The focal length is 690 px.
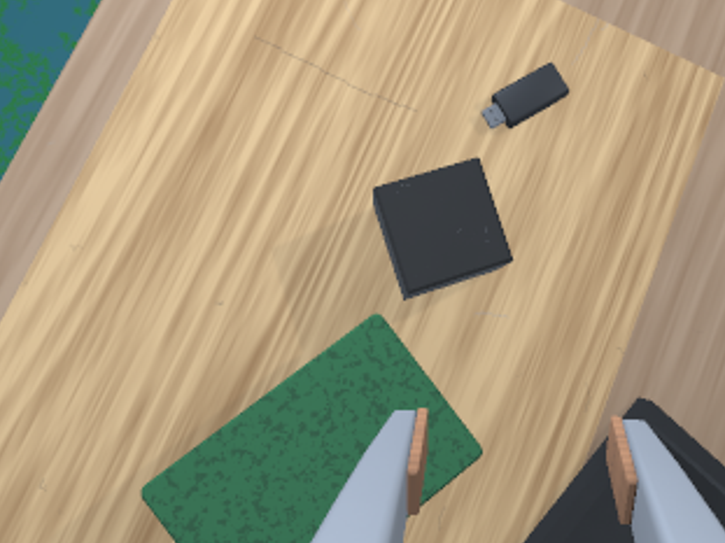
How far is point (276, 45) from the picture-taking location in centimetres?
27.3

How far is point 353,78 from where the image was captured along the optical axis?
27.1cm

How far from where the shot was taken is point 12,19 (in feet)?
4.05

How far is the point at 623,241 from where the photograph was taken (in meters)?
0.26

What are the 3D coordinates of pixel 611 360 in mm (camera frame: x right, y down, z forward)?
(98, 35, 258)

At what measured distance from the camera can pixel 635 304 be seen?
0.26m

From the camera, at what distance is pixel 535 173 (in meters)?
0.27

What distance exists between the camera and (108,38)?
27.6 cm

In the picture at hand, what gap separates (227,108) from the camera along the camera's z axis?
0.890 feet

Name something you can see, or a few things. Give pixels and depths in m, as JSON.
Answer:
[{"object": "block", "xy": [441, 227], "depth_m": 0.227}, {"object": "sponge", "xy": [297, 467], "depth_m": 0.226}, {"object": "plug", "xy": [525, 96], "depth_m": 0.260}]
